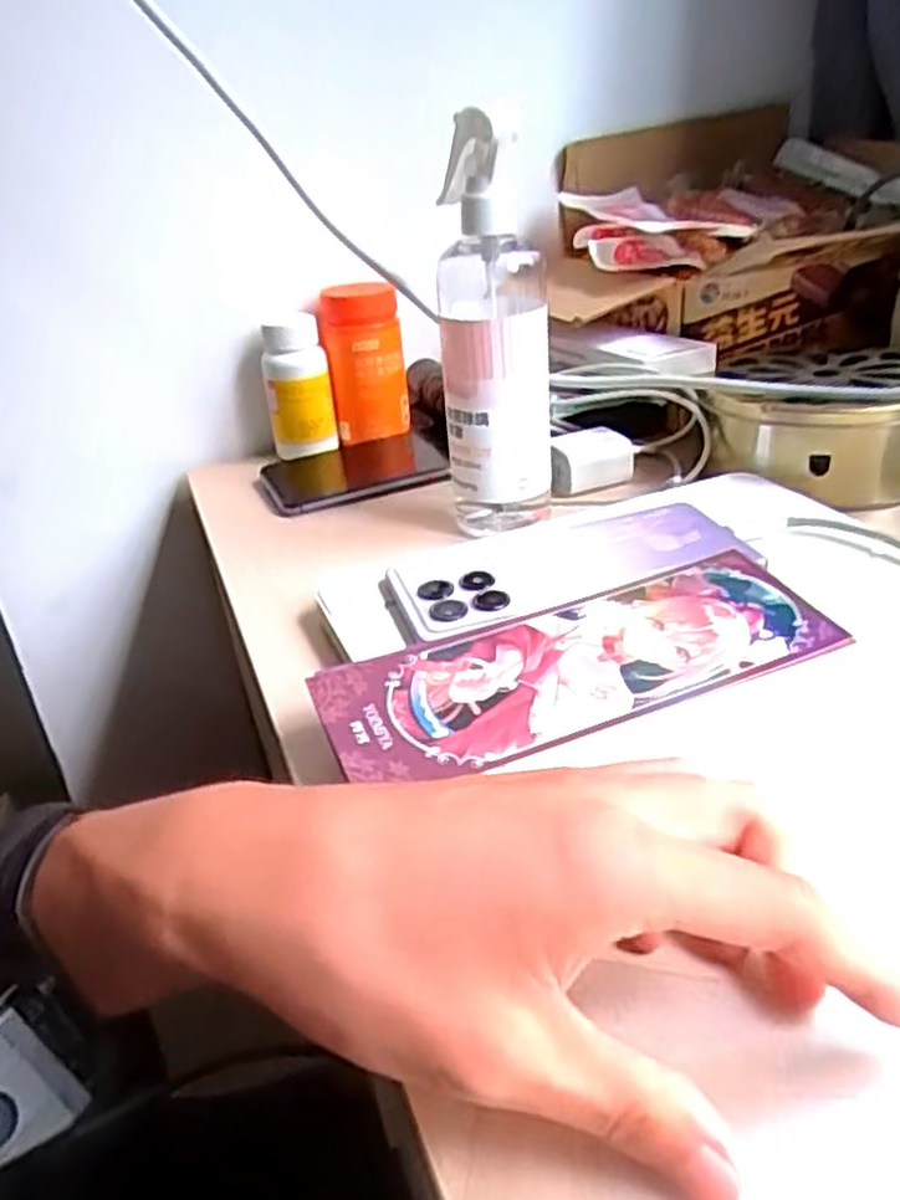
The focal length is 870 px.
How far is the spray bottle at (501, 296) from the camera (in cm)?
43.6
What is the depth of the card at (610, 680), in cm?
32.4
